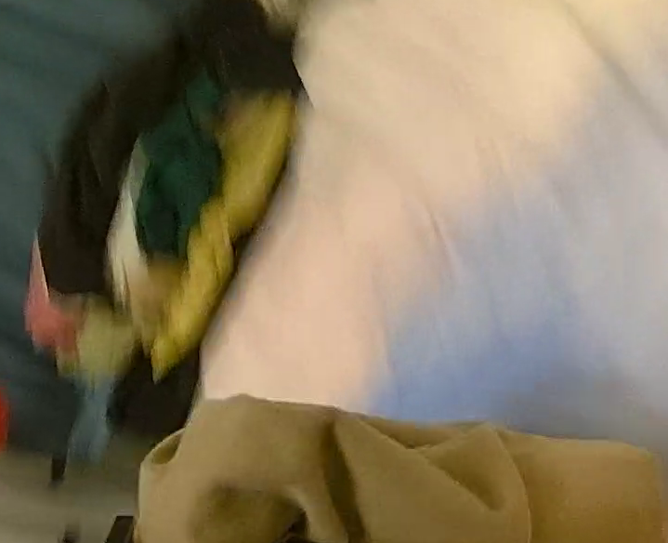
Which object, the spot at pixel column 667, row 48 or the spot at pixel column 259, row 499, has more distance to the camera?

The spot at pixel column 667, row 48

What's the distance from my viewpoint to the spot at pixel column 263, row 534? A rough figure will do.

10 cm

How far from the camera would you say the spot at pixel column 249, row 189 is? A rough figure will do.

103 cm

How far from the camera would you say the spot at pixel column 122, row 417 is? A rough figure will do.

116 cm

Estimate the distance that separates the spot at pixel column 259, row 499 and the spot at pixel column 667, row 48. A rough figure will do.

33 cm

